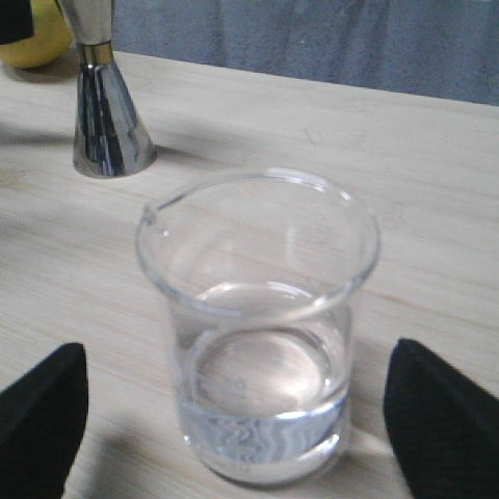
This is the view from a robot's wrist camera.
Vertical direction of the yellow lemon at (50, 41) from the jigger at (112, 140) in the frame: up
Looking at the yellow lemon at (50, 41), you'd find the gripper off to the right in this shot.
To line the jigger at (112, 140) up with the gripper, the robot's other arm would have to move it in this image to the right.
